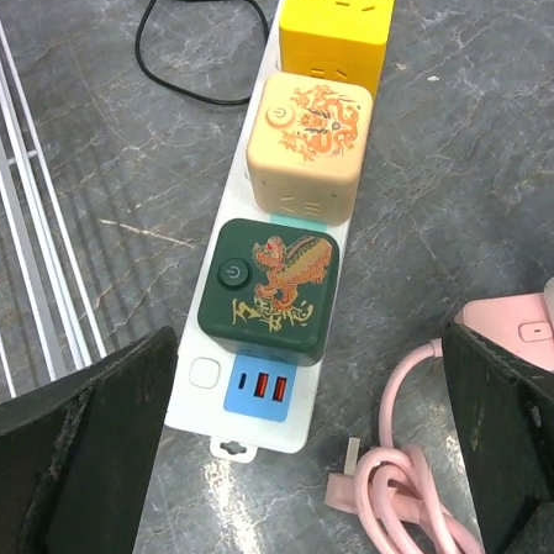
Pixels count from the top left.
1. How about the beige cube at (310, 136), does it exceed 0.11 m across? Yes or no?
no
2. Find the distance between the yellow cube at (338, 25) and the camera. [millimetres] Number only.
255
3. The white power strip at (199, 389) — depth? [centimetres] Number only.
25.7
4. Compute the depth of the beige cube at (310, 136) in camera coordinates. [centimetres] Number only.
23.5
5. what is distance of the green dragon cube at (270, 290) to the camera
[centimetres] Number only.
21.3
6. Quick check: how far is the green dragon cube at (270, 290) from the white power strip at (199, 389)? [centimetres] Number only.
8.2
